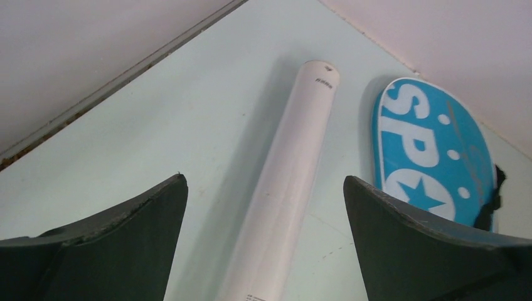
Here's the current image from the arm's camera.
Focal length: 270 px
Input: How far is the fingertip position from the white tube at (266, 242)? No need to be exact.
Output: Roughly 139 mm.
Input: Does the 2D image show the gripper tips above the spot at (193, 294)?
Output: Yes.
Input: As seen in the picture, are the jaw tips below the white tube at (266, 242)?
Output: No.
